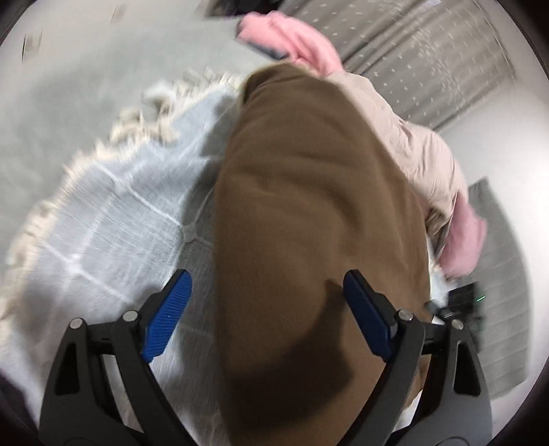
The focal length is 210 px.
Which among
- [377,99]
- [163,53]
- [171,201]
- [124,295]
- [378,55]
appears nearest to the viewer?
[124,295]

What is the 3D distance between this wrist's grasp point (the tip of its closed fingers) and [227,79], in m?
0.202

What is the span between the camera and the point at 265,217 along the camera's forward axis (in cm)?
9.0

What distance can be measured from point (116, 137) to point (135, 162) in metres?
0.022

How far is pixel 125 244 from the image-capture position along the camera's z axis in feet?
0.264

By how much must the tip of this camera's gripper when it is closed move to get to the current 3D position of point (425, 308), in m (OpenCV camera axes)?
(0.171, 0.061, 0.034)

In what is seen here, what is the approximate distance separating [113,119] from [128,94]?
0.103 ft

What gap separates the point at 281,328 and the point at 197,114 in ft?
0.496

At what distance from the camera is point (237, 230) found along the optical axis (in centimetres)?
8.9

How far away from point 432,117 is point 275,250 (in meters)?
2.413

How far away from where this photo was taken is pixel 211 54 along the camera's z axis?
7.91 inches

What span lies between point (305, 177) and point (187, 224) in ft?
0.213

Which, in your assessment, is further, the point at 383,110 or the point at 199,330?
the point at 383,110

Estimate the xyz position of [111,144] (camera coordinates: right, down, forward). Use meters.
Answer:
(-0.088, -0.043, 0.090)

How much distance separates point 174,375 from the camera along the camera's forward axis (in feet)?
0.223

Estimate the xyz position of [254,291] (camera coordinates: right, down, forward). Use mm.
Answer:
(-5, 29, 82)

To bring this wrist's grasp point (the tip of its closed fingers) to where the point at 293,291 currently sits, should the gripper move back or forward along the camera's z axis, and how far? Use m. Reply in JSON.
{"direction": "back", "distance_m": 0.049}

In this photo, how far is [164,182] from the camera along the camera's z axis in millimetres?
105

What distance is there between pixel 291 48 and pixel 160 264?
1.963ft

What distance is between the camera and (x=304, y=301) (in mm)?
82

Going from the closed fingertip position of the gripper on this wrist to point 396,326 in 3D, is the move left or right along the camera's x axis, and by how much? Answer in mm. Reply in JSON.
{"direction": "right", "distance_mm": 47}

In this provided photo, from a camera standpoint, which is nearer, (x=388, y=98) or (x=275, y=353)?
(x=275, y=353)

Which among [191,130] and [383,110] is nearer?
[191,130]

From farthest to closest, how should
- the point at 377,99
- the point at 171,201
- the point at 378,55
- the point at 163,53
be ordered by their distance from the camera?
the point at 378,55, the point at 377,99, the point at 163,53, the point at 171,201

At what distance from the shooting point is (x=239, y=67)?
0.725 ft

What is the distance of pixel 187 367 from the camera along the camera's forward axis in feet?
0.241

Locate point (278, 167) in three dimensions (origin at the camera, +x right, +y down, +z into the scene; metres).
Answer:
(0.005, -0.025, 0.100)
